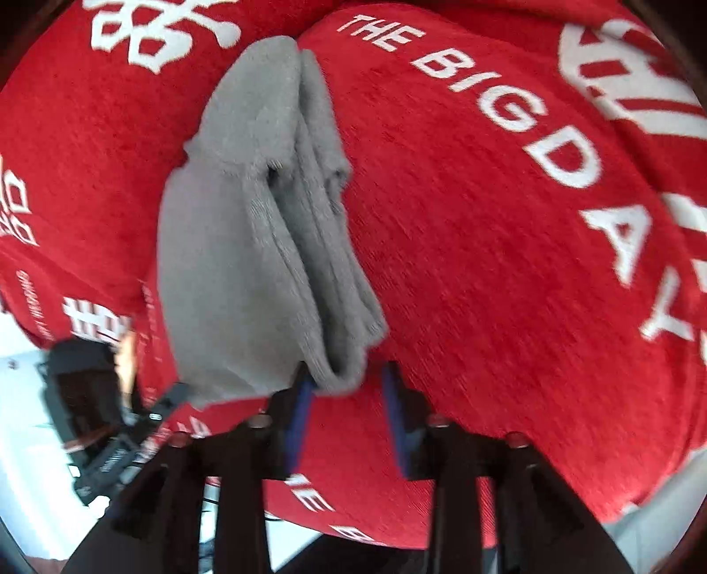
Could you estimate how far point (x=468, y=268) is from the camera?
10.7 centimeters
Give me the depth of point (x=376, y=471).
13.9 centimeters
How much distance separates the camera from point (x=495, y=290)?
10.1 centimeters
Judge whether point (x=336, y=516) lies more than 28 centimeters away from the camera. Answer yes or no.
No
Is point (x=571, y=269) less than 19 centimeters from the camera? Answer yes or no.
Yes
